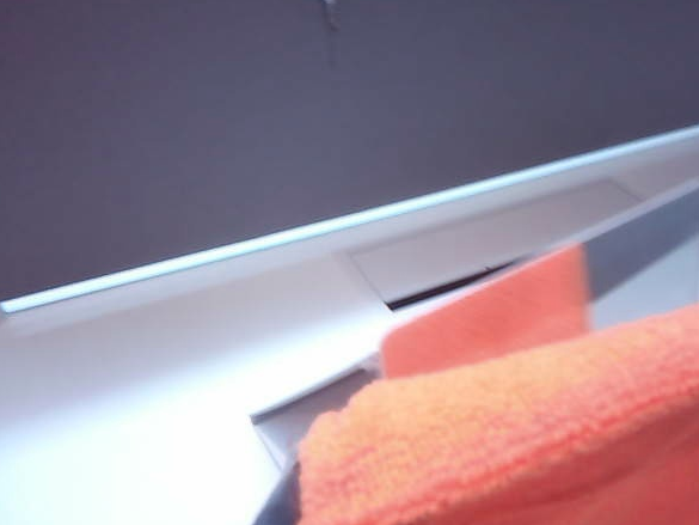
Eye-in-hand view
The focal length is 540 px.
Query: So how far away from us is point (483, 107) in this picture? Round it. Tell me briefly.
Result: From where the picture was taken, point (483, 107) is about 22 in away.
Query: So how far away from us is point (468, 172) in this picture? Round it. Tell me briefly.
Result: From where the picture was taken, point (468, 172) is about 24 in away.
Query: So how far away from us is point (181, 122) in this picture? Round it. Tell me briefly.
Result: From where the picture was taken, point (181, 122) is about 17 in away.
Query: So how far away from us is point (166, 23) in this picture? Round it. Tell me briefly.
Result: From where the picture was taken, point (166, 23) is about 15 in away.
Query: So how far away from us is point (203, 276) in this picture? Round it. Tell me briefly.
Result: From where the picture was taken, point (203, 276) is about 21 in away.
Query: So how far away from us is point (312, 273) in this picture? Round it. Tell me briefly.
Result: From where the picture was taken, point (312, 273) is about 21 in away.
